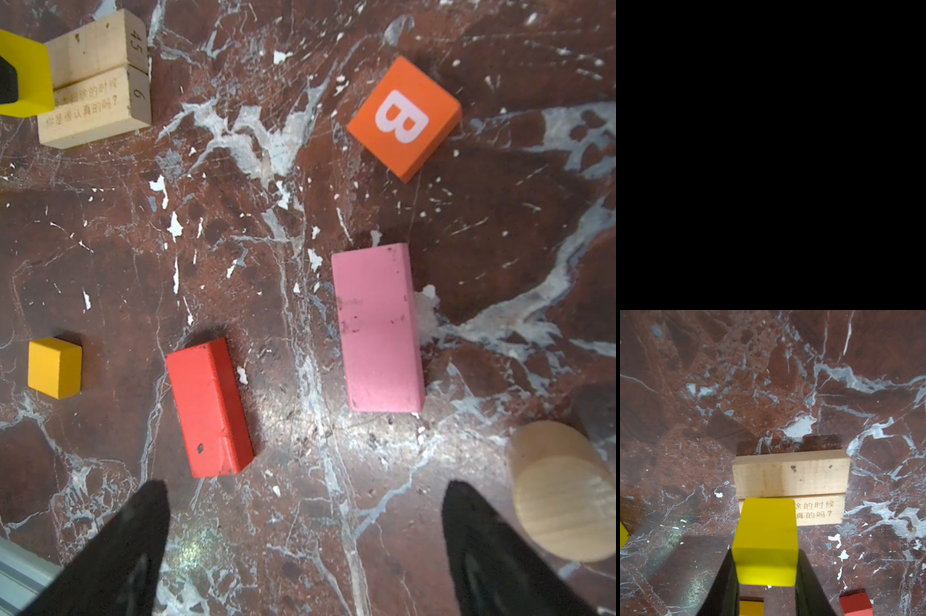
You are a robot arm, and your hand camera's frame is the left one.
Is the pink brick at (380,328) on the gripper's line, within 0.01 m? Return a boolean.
False
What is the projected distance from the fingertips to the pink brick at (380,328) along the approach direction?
That'd be 6.1 cm.
